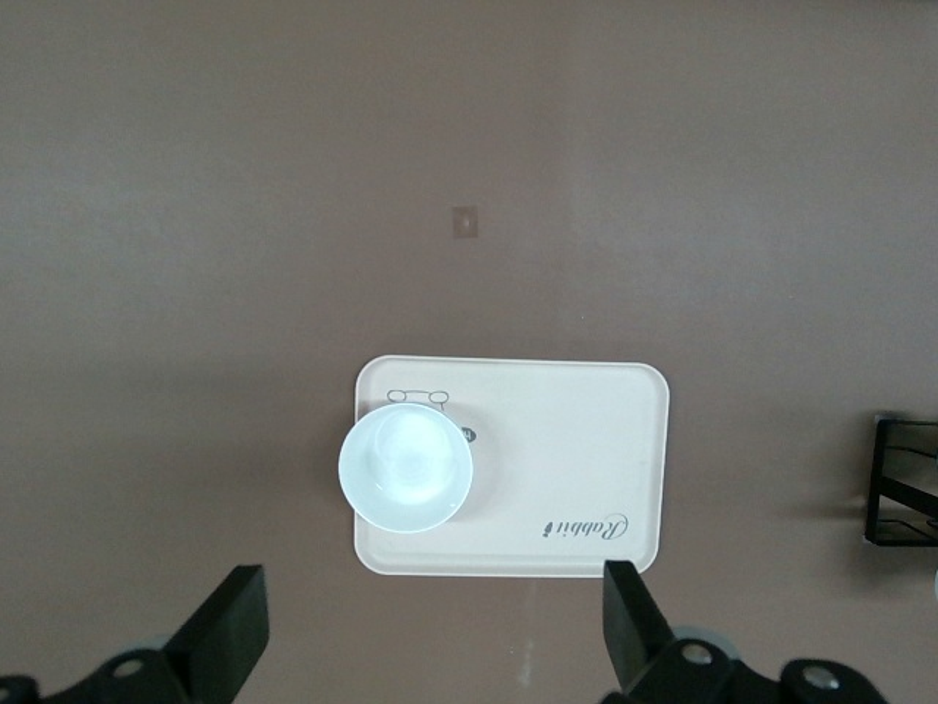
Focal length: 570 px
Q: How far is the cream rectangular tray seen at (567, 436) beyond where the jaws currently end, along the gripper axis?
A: 39.8 centimetres or so.
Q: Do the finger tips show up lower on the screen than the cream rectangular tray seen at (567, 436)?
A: Yes.
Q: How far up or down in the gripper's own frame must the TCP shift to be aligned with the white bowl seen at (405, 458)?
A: Move the gripper 6.7 centimetres down.
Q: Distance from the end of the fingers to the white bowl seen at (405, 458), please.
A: Distance is 38.7 centimetres.
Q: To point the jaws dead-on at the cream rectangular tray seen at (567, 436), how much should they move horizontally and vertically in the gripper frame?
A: Move 10.3 centimetres right and 5.0 centimetres down.
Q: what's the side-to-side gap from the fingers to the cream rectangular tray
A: Approximately 10.3 centimetres right.
